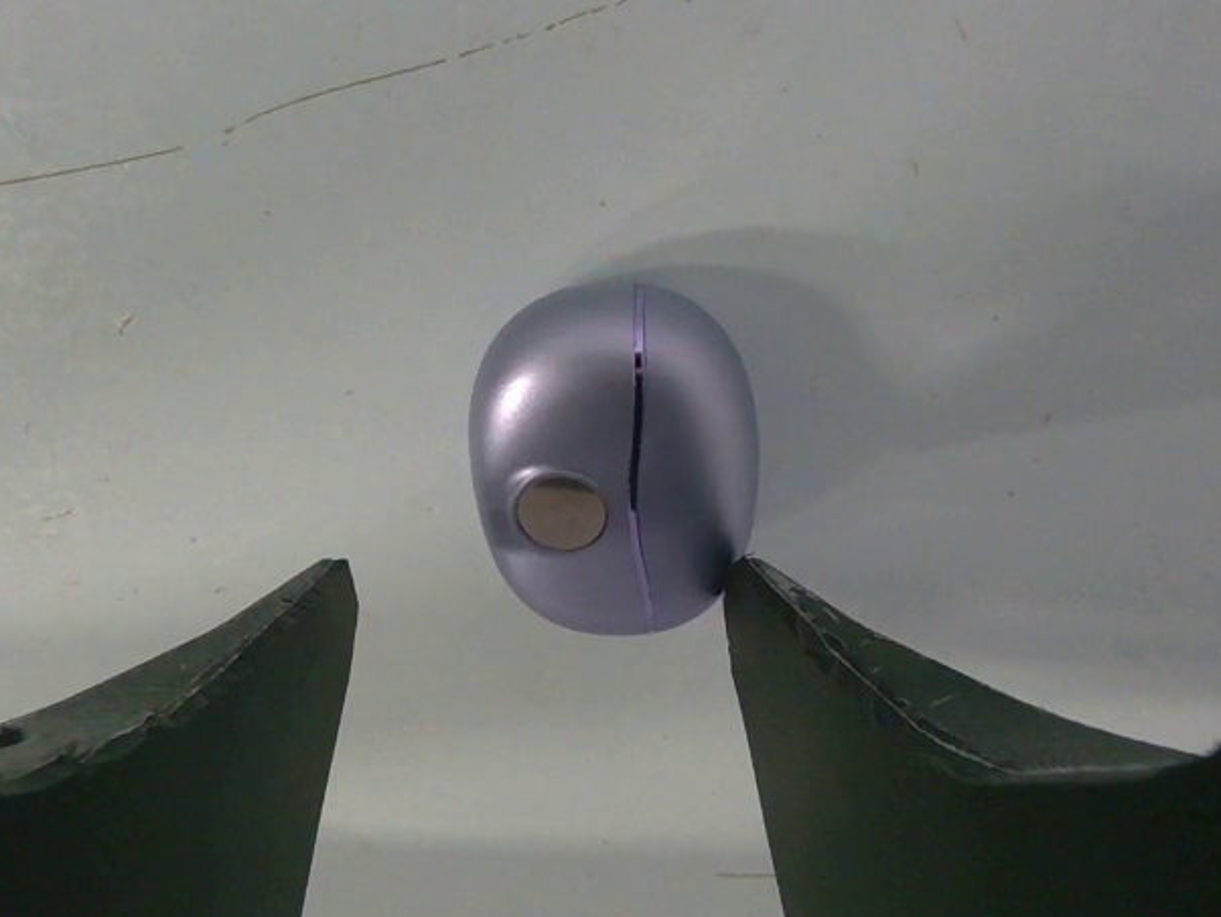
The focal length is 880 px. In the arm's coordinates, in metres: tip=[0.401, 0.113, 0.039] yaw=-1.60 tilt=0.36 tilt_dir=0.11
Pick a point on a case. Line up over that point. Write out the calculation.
Case: at (617, 457)
Going straight down, the gripper lands at: (537, 574)
Offset right in the picture: about 0.012 m
Offset up in the picture: about 0.024 m
Picture right, in the arm's axes = (cos(yaw), sin(yaw)) = (cos(-1.60), sin(-1.60)) = (-0.029, -1.000)
Picture up, in the arm's axes = (-sin(yaw), cos(yaw)) = (1.000, -0.029)
Move = offset right * picture right + offset up * picture up = 0.012 * (-0.029, -1.000) + 0.024 * (1.000, -0.029) = (0.024, -0.013) m
Target = tip + move = (0.401, 0.113) + (0.024, -0.013) = (0.425, 0.100) m
Length of the move = sqrt(0.024^2 + (-0.013)^2) = 0.027 m
Lined up before the move (within 0.02 m)? 0.027 >= 0.02, so no
